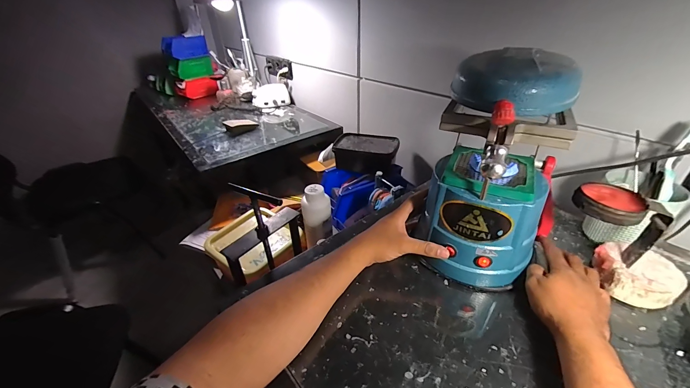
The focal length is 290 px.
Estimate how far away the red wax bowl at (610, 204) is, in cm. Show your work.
Edges: (573, 193), (646, 214)
True size ≈ 10.0 cm
Size in pixels = √((646 − 573)² + (214 − 193)²) = 76 px
Distance = focal length × true size ÷ size in pixels = 290 × 10.0 ÷ 76 = 38.2 cm
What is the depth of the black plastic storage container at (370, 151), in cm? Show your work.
Edges: (332, 150), (395, 156)
True size ≈ 19.8 cm
Size in pixels = √((395 − 332)² + (156 − 150)²) = 63 px
Distance = focal length × true size ÷ size in pixels = 290 × 19.8 ÷ 63 = 91.1 cm
